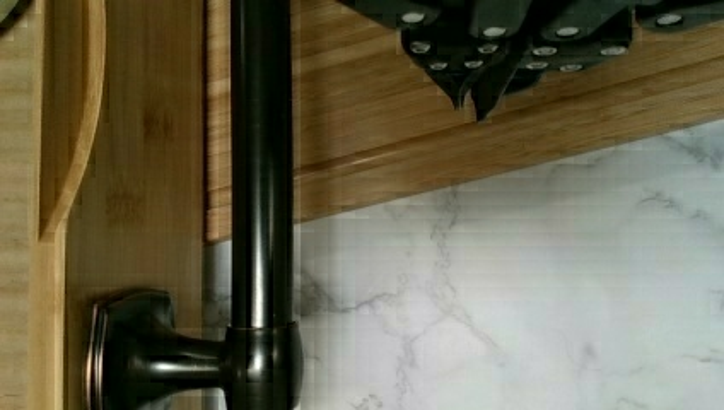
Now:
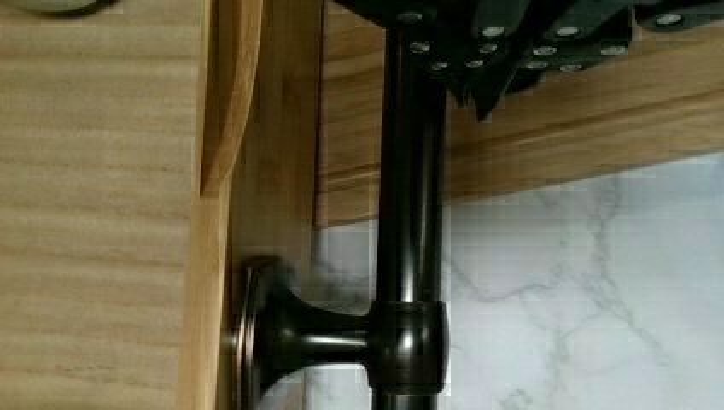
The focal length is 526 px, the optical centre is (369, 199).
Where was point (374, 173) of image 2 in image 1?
[229, 195]
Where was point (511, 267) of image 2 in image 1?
[362, 278]
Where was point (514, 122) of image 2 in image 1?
[358, 142]
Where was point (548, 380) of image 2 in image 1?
[398, 383]
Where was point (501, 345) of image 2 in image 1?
[354, 353]
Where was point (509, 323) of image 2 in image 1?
[362, 331]
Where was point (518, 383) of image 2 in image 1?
[370, 388]
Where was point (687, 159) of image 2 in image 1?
[518, 171]
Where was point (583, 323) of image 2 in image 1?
[427, 328]
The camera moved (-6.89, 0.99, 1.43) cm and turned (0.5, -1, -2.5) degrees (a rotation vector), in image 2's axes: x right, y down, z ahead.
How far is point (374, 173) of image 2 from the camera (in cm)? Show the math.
In image 1: (229, 195)
Lens distortion: small
With the camera's turn undone = (229, 195) rotated by (-0.5, 1, 2.5) degrees = (239, 194)
Disparity in x = 239 - 374 = -135 px
Pixels from centre = 239 - 369 = -130 px
Depth = (focal length · move right - pixels from centre · move ahead) / disparity = (526 · (-6.89) - (-130) · 1.43) / (-135) = (-3624.14 - (-185.9)) / (-135) = -3438.24 / (-135) = 25.5 cm
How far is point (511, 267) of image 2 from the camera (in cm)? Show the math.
In image 1: (362, 278)
Lens distortion: small
With the camera's turn undone = (362, 278) rotated by (-0.5, 1, 2.5) degrees = (368, 283)
Disparity in x = 368 - 511 = -143 px
Pixels from centre = 368 - 369 = -1 px
Depth = (focal length · move right - pixels from centre · move ahead) / disparity = (526 · (-6.89) - (-1) · 1.43) / (-143) = (-3624.14 - (-1.43)) / (-143) = -3622.71 / (-143) = 25.3 cm
